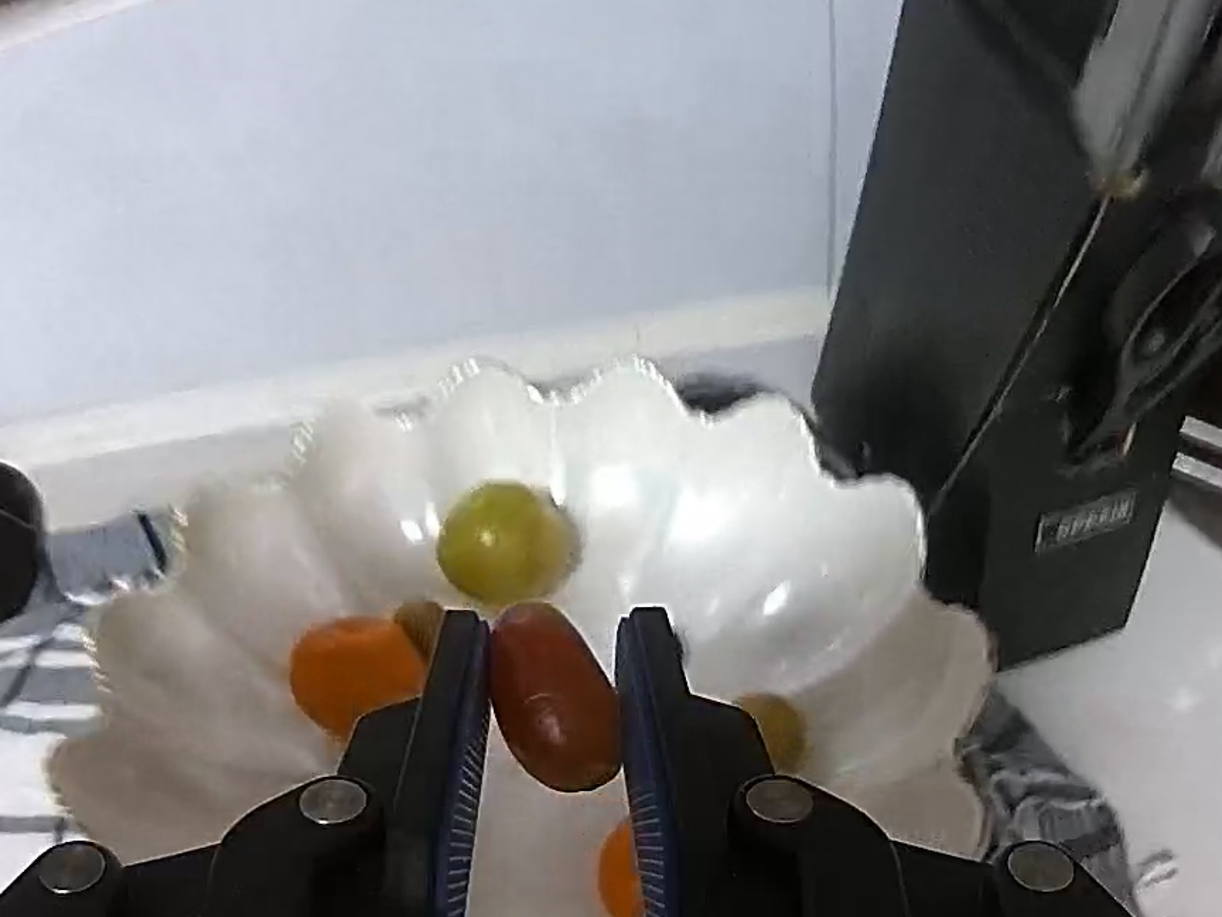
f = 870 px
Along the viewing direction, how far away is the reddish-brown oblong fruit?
4.5 in.

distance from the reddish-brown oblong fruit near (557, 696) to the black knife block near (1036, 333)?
6.3 in.

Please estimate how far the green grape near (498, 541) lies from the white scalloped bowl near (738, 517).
3.5 in.

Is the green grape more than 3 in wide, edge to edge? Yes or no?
No.

